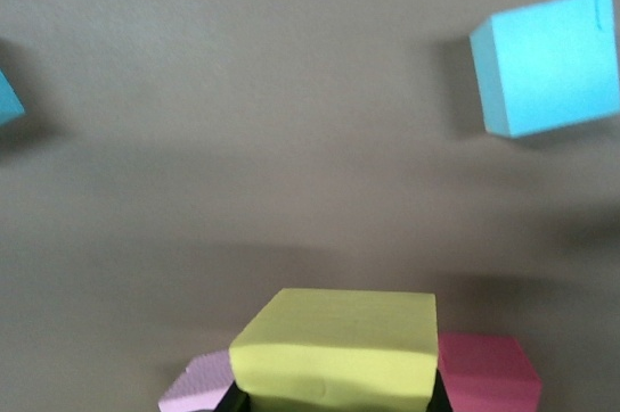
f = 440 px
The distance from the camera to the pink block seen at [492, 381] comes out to 10.7 inches.
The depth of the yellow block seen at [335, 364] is 5.2 inches.
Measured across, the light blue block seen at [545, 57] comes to 3.0 inches.
